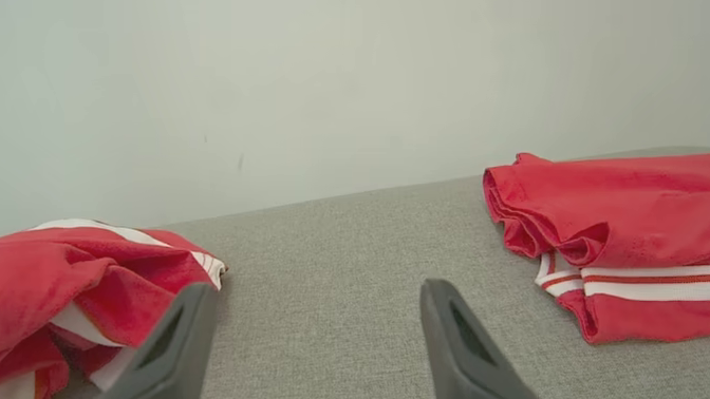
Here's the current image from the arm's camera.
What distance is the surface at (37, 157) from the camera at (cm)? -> about 61.3 cm
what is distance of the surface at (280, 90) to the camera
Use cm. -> about 59.2 cm
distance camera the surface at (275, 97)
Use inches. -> about 23.4 in
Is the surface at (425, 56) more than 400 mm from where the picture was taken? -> yes
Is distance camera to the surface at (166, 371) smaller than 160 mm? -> yes
